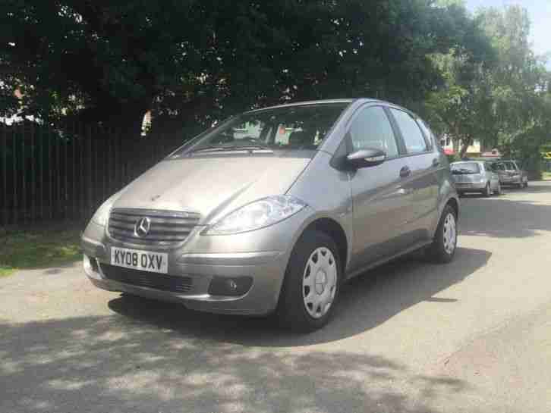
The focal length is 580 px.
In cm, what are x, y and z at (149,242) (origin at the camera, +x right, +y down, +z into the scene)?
(-88, 25, 403)

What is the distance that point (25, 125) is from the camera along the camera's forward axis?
9336 millimetres

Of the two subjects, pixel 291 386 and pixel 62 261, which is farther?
pixel 62 261

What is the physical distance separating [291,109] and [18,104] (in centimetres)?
568

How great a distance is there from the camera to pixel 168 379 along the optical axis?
3.36m

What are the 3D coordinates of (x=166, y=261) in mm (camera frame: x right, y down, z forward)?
(-734, 368, 3922)

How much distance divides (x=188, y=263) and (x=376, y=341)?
4.64 feet

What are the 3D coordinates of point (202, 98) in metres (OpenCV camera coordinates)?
(-1.34, -1.98, 10.68)

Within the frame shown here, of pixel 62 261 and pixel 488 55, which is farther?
pixel 488 55

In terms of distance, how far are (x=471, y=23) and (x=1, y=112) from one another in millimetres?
11560

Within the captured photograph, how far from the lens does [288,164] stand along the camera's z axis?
4492 mm

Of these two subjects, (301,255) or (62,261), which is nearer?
(301,255)

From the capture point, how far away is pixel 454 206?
689 cm

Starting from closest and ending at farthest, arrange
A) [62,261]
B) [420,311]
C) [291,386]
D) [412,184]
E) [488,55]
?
[291,386], [420,311], [412,184], [62,261], [488,55]

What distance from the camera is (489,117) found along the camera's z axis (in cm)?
3922

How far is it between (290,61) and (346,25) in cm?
133

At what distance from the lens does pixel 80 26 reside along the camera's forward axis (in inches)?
374

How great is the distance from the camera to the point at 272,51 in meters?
10.9

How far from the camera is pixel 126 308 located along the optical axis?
15.8 feet

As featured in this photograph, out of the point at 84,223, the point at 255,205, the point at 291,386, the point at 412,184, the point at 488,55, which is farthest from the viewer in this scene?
the point at 488,55

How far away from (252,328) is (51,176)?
6593 millimetres

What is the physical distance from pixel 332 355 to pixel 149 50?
7289 mm

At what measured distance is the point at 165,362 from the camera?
143 inches
